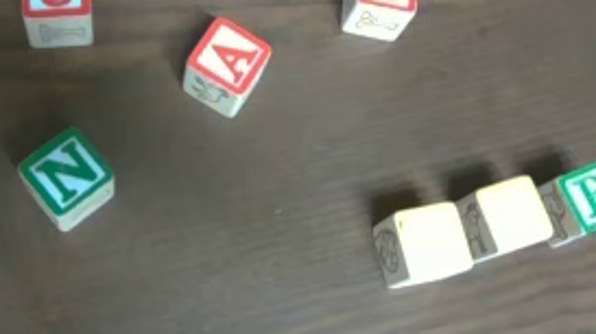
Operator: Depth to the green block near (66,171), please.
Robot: approx. 28.9 cm
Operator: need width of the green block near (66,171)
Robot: approx. 3.1 cm
